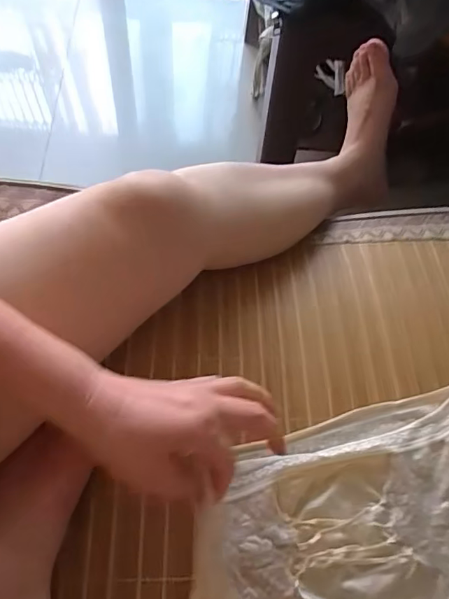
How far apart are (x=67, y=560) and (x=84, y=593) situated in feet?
0.097

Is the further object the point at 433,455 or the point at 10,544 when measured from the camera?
the point at 433,455

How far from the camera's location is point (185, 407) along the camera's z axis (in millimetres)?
345

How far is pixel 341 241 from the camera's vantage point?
1.981 ft

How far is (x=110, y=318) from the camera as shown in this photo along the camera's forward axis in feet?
1.397

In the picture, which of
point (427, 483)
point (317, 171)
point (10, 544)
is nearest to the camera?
point (10, 544)

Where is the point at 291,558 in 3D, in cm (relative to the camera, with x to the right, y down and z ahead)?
(5.5, 21.3, 42.4)

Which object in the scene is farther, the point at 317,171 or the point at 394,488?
the point at 317,171

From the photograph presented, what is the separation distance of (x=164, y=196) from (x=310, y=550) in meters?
0.321

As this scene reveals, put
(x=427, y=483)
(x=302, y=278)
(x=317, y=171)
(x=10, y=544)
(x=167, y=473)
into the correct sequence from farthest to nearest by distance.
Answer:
(x=317, y=171) > (x=302, y=278) > (x=427, y=483) > (x=10, y=544) > (x=167, y=473)

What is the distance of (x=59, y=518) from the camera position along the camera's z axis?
42.3cm

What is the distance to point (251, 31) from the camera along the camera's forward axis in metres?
1.361

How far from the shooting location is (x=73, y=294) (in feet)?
1.341

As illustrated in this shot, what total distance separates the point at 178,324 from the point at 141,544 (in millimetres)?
196

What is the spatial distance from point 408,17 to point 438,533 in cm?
73.0

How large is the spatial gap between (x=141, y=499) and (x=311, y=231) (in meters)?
0.351

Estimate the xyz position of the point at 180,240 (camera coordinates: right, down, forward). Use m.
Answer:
(-0.039, -0.053, 0.450)

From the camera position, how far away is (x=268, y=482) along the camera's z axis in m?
0.437

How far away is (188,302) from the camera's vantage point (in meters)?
0.522

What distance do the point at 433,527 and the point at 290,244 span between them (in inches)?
12.53

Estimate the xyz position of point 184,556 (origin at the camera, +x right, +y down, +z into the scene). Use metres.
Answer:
(-0.033, 0.210, 0.422)

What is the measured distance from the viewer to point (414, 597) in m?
0.418
